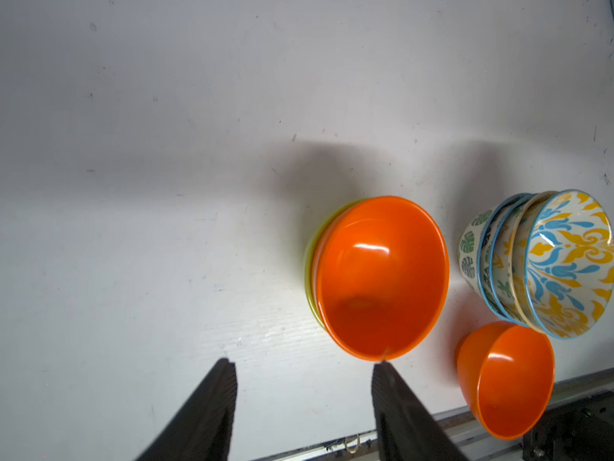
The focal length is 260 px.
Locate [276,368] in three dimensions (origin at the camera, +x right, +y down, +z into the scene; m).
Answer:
(-0.029, 0.123, 0.248)

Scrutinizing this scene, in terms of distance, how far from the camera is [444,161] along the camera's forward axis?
29.2 centimetres

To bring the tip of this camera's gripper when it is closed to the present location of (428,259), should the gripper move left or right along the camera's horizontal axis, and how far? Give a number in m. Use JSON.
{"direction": "right", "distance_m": 0.100}

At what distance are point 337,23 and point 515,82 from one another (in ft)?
0.791

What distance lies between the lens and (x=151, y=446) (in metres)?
0.062

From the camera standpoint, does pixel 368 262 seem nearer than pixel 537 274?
Yes

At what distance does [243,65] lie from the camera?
0.223 meters

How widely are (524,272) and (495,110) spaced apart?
0.204m

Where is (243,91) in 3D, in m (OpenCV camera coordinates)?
(-0.056, -0.114, 0.225)

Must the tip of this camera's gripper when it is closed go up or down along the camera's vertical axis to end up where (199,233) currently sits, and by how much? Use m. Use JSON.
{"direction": "up", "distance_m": 0.047}

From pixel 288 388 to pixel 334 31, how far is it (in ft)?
1.071

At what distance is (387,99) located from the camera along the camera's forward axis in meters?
0.267

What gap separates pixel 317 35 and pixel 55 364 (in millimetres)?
338

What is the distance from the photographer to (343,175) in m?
0.257

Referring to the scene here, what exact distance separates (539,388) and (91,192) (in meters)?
0.470

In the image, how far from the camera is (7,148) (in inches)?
7.11

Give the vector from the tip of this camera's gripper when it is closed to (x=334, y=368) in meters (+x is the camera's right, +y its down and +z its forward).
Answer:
(0.028, 0.083, 0.170)

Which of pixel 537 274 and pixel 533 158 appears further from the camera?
pixel 533 158

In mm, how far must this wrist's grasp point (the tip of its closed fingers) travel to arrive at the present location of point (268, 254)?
151

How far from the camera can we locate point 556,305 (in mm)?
251

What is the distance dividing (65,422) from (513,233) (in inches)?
15.30

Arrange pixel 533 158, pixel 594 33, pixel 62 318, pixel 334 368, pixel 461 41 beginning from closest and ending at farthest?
pixel 62 318 < pixel 334 368 < pixel 461 41 < pixel 533 158 < pixel 594 33

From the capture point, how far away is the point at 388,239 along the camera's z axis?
0.736ft

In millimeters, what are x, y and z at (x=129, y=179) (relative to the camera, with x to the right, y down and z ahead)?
(-140, -38, 203)

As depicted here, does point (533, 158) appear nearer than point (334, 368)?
No

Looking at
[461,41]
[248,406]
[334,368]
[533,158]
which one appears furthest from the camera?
[533,158]

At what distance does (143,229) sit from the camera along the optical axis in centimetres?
20.8
